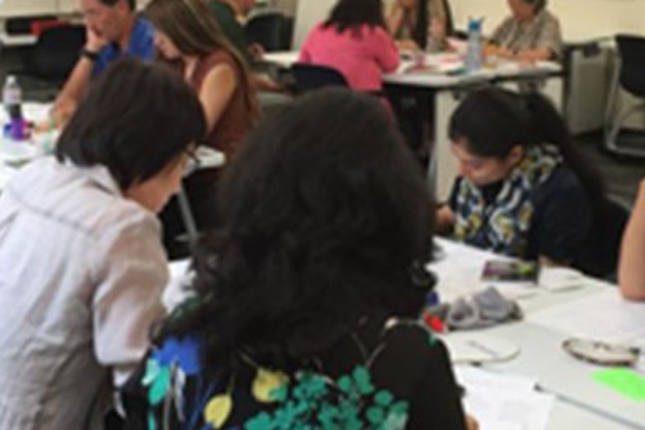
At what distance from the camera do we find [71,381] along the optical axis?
6.32 feet

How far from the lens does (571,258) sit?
9.25 ft

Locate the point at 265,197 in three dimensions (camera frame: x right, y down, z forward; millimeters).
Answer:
(-65, -20, 1253)

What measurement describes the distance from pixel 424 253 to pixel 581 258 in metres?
1.63

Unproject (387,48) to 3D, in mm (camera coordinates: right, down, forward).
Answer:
(346, -879, 5766)

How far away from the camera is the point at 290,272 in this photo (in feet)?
4.06

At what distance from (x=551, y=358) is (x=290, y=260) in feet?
3.24

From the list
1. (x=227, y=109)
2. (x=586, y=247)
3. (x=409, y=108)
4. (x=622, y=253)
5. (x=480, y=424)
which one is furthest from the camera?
(x=409, y=108)

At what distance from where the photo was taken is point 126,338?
1868 mm

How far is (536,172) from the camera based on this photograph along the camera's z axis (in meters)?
2.82

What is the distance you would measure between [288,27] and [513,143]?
604cm

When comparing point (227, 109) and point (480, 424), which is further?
point (227, 109)

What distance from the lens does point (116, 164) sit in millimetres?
2007

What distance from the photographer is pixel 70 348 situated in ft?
6.23

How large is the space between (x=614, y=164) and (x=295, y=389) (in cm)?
645

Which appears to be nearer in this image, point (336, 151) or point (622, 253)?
point (336, 151)

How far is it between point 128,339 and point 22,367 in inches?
7.5

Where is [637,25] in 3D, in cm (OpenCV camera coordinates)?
(226, -136, 778)

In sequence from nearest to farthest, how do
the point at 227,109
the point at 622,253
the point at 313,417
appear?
1. the point at 313,417
2. the point at 622,253
3. the point at 227,109

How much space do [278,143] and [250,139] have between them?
0.16ft

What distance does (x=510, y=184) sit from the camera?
9.35 ft

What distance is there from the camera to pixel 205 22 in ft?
12.9
